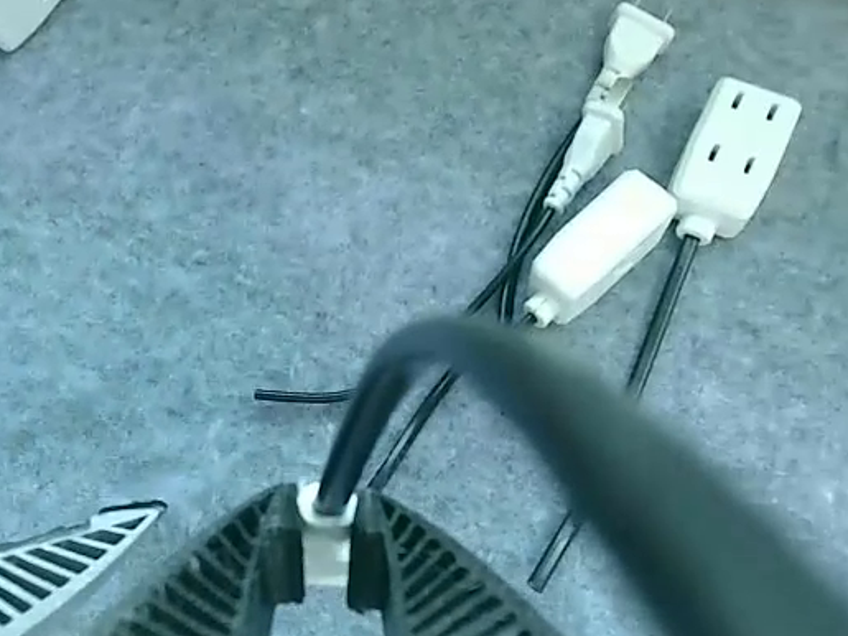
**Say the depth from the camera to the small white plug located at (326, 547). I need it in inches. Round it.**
5

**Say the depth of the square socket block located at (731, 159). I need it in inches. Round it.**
10

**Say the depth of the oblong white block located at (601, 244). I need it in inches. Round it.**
9

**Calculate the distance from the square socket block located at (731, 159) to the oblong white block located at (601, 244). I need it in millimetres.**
58

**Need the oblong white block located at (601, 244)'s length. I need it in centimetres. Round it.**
6

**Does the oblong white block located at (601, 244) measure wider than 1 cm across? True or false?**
true

